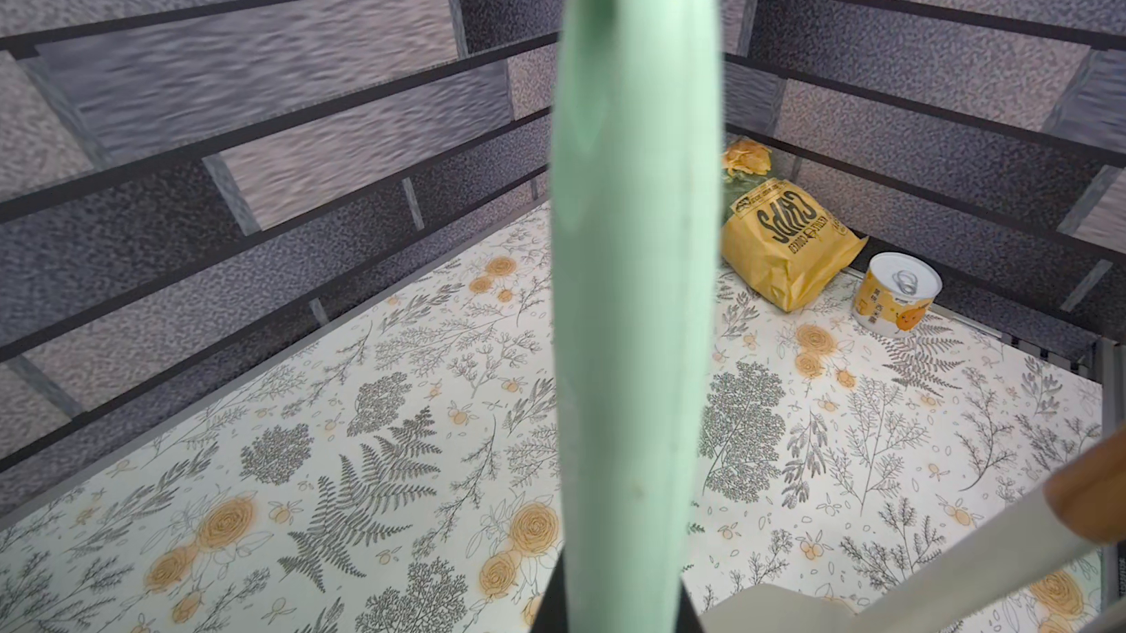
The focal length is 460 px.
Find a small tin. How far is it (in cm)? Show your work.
Location: (900, 286)
Endpoints: (876, 332), (913, 258)
Size in the image = √((913 - 876)² + (332 - 258)²) = 83 px
Real size ≈ 9.2 cm
Depth = focal length · real size / size in the image = 460 · 9.2 / 83 = 51.0 cm
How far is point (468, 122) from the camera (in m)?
0.621
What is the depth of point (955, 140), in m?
0.550
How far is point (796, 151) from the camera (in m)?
0.680
